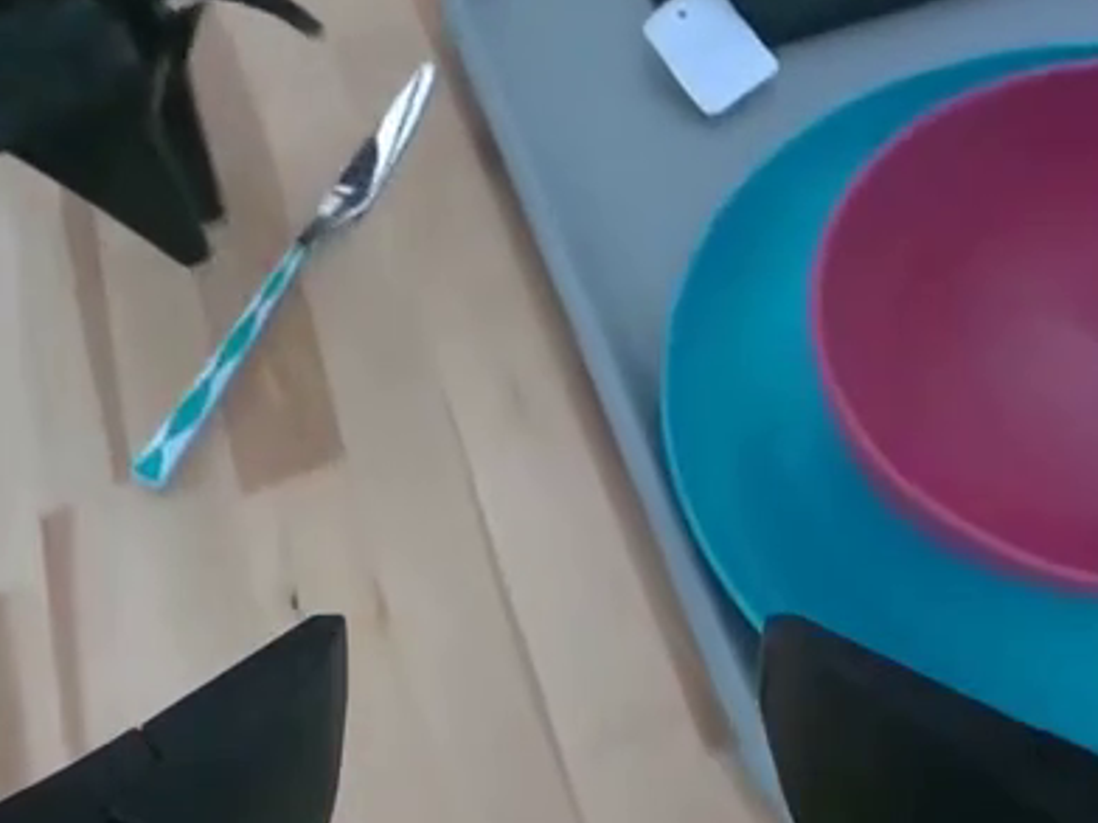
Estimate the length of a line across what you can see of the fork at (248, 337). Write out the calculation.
True span ≈ 21.8 cm
Edge pixels: (144, 481), (431, 86)
Span in the image = √((431 − 144)² + (481 − 86)²) = 488 px
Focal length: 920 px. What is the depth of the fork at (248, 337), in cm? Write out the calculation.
Depth = focal length × true span ÷ span in the image = 920 × 21.8 ÷ 488 = 41.1 cm
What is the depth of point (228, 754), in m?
0.070
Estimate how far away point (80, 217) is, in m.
0.437
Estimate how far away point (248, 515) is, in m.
0.356
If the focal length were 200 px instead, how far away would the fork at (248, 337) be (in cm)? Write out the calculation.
Depth = focal length × true span ÷ span in the image = 200 × 21.8 ÷ 488 = 8.9 cm
